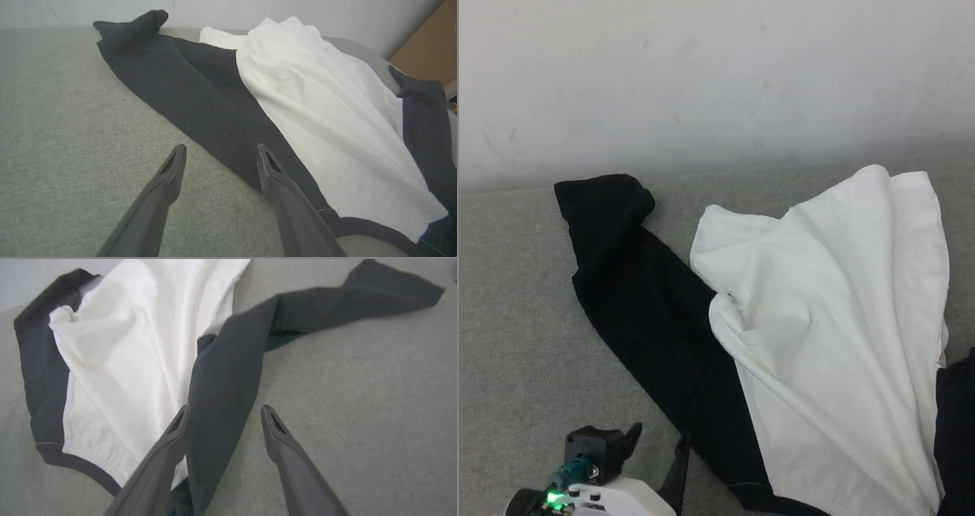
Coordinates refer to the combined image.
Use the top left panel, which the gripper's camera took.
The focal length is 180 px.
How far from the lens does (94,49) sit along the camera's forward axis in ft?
0.800

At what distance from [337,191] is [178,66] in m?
0.226

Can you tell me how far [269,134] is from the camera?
0.186 m

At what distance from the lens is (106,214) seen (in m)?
0.124

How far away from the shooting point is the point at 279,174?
0.081 meters

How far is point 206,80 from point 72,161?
0.151 meters

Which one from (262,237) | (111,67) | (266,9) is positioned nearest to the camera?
(262,237)

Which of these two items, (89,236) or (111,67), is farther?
(111,67)

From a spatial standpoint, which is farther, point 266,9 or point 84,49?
point 266,9

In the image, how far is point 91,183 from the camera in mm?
132

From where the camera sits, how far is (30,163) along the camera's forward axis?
13.2 cm

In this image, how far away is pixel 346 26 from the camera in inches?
25.31

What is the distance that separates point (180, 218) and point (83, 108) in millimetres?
144

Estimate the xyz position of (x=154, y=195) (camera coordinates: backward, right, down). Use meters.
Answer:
(-0.071, -0.029, 0.029)

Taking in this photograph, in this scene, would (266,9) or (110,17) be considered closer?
(110,17)

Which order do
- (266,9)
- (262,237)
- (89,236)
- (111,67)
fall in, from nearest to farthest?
(89,236) < (262,237) < (111,67) < (266,9)

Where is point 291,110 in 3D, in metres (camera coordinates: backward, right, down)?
(-0.203, 0.074, -0.017)

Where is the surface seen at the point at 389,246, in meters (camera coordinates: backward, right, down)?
(-0.146, 0.144, 0.107)

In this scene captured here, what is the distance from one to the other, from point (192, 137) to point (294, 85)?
0.140 metres

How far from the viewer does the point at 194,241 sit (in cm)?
12.7

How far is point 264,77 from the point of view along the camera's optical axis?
0.757ft

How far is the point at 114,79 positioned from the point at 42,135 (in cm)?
9.1

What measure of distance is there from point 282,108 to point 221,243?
14.9cm
